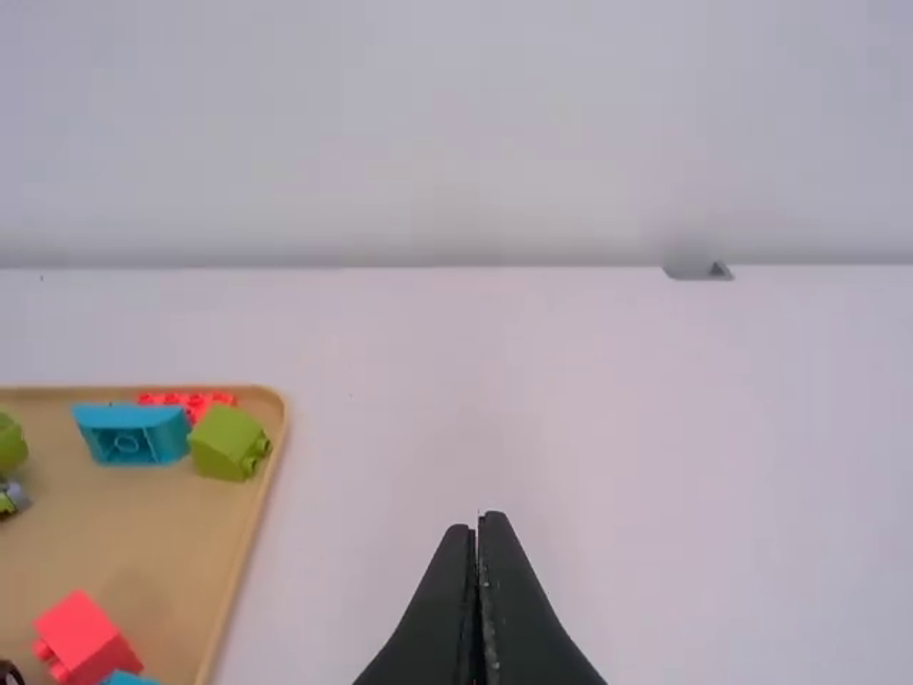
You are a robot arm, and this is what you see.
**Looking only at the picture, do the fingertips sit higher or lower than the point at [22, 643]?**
higher

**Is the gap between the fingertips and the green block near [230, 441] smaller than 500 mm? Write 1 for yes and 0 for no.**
1

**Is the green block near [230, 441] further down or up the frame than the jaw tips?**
up

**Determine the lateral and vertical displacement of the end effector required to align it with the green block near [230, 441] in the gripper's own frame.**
139 mm left; 118 mm down

